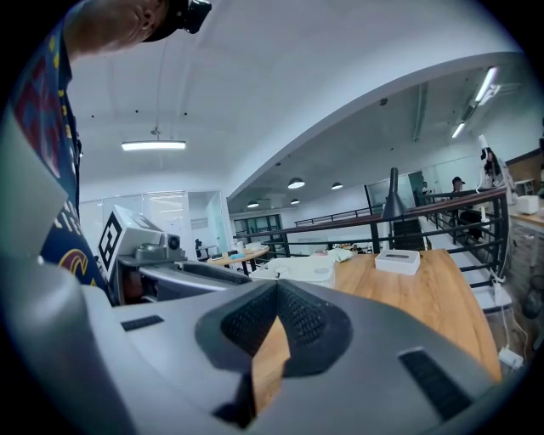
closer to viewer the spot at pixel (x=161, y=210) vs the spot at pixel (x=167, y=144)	The spot at pixel (x=167, y=144)
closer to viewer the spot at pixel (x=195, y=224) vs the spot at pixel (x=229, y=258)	The spot at pixel (x=229, y=258)
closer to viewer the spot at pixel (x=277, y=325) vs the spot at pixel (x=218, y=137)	The spot at pixel (x=277, y=325)
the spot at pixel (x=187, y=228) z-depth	2.73m
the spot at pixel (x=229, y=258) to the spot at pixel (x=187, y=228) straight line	1.94m
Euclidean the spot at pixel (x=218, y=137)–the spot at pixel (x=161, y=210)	2.25m
